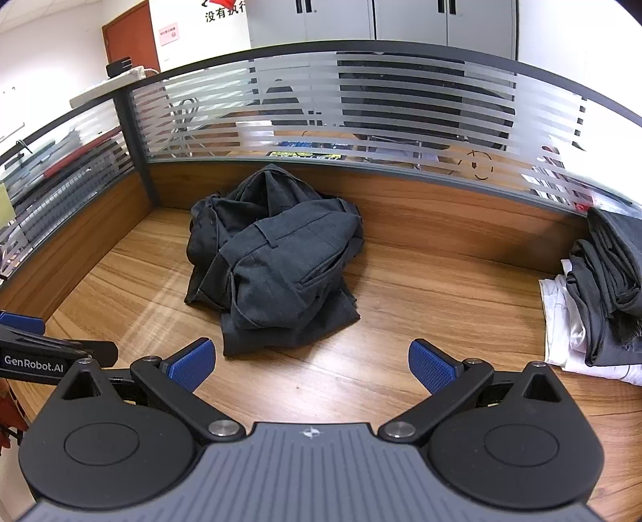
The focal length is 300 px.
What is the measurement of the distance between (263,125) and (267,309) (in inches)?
13.47

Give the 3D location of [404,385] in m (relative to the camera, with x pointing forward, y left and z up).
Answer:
(0.347, -0.116, -0.148)

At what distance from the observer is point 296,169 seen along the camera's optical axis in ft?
1.71

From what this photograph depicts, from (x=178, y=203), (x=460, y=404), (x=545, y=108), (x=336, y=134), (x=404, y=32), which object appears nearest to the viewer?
(x=460, y=404)

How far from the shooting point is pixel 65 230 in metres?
0.48

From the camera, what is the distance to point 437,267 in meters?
0.49

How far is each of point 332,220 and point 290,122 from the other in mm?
201

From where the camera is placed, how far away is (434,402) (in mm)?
66

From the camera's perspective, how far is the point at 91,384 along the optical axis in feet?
0.23

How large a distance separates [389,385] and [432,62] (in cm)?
44.5

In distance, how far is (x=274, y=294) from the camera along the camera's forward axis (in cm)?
35.8

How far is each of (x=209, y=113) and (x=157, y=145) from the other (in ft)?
0.63

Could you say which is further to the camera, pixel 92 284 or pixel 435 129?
pixel 92 284

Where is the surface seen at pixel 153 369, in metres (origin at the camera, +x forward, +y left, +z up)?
(0.081, 0.049, -0.032)

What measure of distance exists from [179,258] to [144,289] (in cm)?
9.6

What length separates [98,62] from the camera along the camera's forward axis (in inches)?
73.16

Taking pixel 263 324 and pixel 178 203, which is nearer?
pixel 263 324

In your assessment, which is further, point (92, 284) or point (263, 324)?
point (92, 284)

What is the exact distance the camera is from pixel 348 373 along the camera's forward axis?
1.205ft

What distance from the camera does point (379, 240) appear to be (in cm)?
55.6

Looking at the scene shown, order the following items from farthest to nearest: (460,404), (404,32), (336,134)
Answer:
(404,32) → (336,134) → (460,404)

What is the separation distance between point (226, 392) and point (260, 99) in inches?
18.50

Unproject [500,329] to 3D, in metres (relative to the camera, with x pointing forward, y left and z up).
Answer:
(0.387, -0.286, -0.094)
